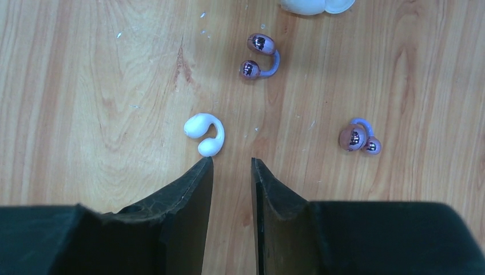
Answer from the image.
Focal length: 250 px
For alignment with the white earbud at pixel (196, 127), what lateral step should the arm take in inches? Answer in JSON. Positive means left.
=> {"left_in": 0.8}
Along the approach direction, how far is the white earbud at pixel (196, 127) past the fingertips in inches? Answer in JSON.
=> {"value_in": 0.8}
